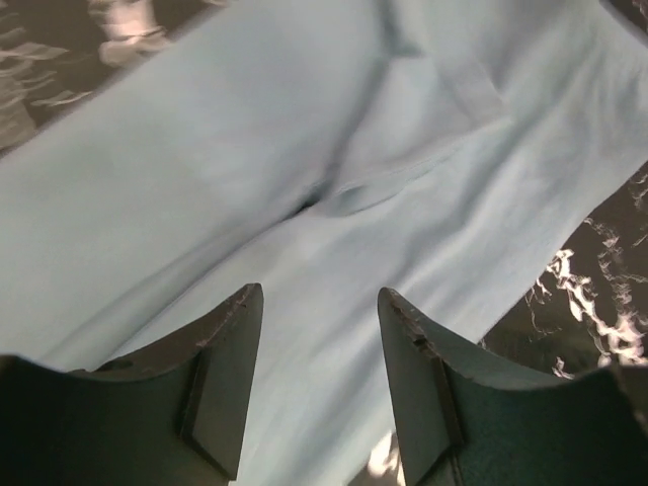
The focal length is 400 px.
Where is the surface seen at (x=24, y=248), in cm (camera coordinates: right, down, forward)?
(-13.7, 0.1, 17.7)

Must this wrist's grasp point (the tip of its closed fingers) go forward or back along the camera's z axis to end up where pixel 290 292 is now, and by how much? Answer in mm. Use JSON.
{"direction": "forward", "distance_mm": 67}

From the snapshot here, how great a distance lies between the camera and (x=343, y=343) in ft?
0.741

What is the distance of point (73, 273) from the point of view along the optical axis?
7.24 inches

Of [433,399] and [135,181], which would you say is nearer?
[433,399]

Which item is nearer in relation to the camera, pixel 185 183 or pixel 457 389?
pixel 457 389

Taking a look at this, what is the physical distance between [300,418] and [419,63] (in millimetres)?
219

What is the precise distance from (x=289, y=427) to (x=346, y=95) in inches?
7.44

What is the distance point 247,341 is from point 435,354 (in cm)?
6.3

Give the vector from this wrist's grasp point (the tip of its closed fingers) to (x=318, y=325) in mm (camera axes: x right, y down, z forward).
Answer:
(-2, 25, 72)

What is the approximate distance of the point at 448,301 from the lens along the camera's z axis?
0.247 metres

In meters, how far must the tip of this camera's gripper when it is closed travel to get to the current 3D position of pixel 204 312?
0.083

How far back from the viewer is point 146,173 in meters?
0.192

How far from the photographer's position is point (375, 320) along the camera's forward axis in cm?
23.1

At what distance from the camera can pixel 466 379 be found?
0.067 meters

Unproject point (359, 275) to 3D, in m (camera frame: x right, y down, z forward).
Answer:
(0.020, 0.017, 0.228)

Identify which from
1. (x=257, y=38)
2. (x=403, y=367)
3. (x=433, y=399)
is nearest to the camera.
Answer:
(x=433, y=399)

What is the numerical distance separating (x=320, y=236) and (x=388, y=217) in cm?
4.3

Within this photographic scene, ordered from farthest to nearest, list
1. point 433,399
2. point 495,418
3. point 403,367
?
point 403,367 > point 433,399 > point 495,418

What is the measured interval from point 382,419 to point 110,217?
0.185 metres

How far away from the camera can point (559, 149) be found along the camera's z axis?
270mm

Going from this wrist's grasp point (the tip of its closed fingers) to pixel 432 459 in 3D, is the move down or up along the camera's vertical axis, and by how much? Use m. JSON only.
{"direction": "down", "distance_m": 0.023}

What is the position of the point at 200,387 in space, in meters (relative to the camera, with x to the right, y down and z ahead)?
(-0.025, 0.029, 0.080)

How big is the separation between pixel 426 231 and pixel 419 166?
39mm

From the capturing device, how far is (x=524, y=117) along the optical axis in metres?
0.261

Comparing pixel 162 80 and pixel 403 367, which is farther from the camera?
pixel 162 80

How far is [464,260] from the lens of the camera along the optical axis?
0.249 metres
